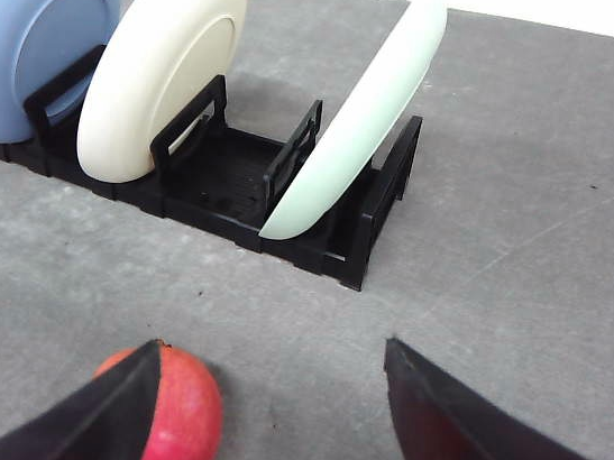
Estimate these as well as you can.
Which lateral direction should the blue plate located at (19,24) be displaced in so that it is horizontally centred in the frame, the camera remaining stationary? Right.
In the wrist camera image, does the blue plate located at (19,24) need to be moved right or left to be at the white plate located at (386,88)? Right.
